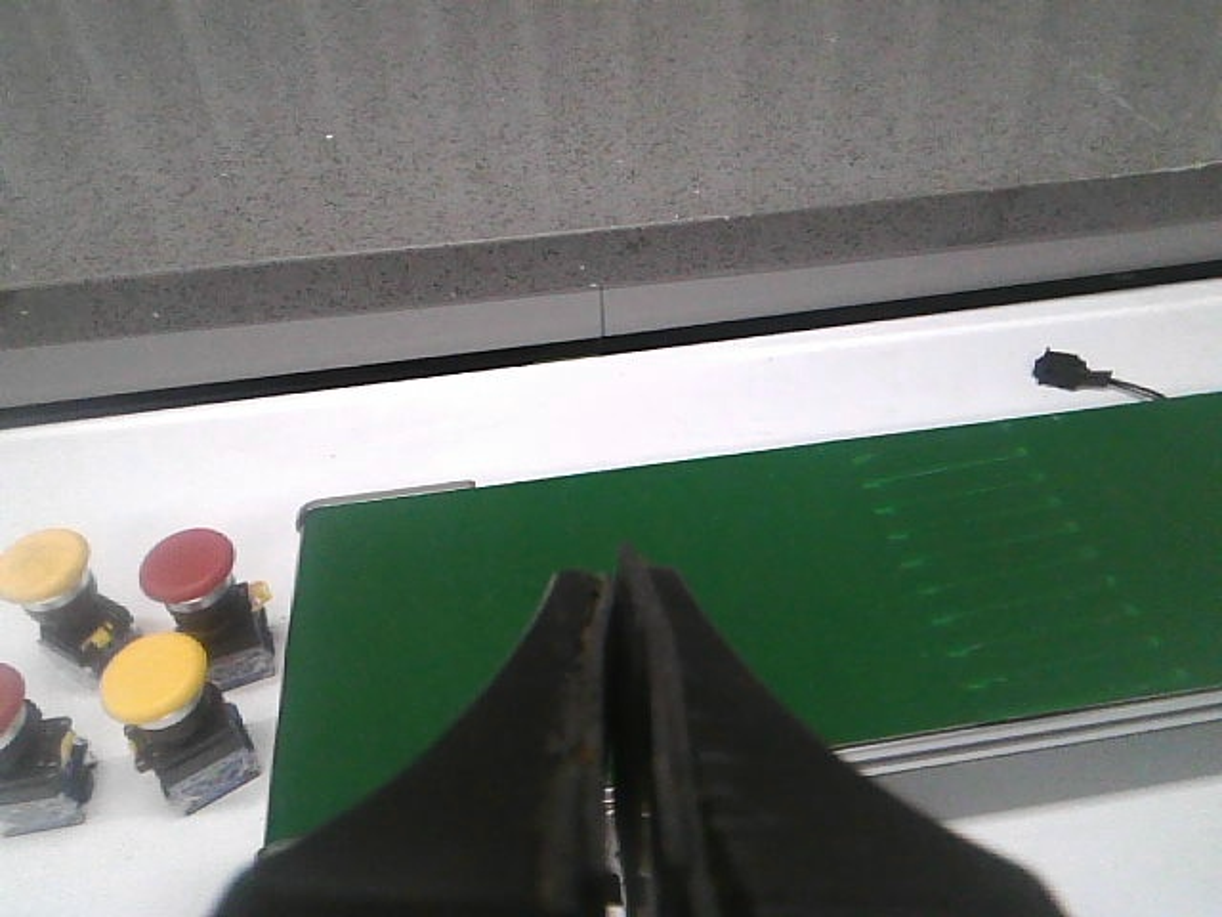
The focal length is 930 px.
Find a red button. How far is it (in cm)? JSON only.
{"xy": [188, 564], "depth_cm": 39.4}
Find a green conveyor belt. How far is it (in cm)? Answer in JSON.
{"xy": [1007, 568], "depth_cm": 38.3}
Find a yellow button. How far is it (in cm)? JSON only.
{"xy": [155, 677], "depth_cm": 35.4}
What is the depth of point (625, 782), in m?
0.104
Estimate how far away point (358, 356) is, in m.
0.588
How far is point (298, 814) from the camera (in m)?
0.319
